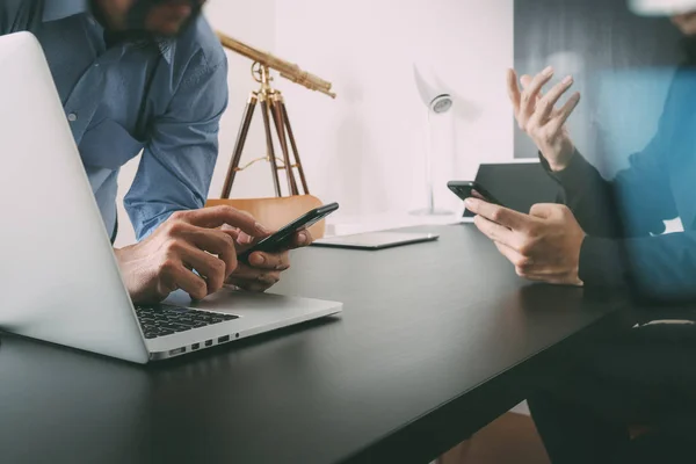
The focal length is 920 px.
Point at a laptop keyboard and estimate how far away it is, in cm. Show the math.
Position in the image: (175, 319)
Endpoints: (139, 320), (238, 317)
Size in pixels = sqrt((238 - 139)^2 + (320 - 317)^2) = 99 px
Actual size: about 10.8 cm
Distance = focal length * actual size / size in pixels = 920 * 10.8 / 99 = 100.4 cm
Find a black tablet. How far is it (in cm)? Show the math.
Position in the image: (375, 240)
Endpoints: (312, 244), (439, 237)
Size in pixels = sqrt((439 - 312)^2 + (244 - 237)^2) = 127 px
Actual size: about 22.5 cm
Distance = focal length * actual size / size in pixels = 920 * 22.5 / 127 = 163.0 cm
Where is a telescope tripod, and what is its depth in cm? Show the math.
Position in the image: (281, 130)
Endpoints: (260, 65), (277, 196)
Size in pixels = sqrt((277 - 260)^2 + (196 - 65)^2) = 132 px
Actual size: about 39.4 cm
Distance = focal length * actual size / size in pixels = 920 * 39.4 / 132 = 274.6 cm
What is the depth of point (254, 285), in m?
1.172
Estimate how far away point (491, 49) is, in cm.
242.3
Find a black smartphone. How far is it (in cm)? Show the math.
Position in the image: (289, 231)
Endpoints: (239, 260), (336, 203)
Size in pixels = sqrt((336 - 239)^2 + (260 - 203)^2) = 113 px
Actual size: about 13.6 cm
Distance = focal length * actual size / size in pixels = 920 * 13.6 / 113 = 110.7 cm
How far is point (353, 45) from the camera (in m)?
2.871
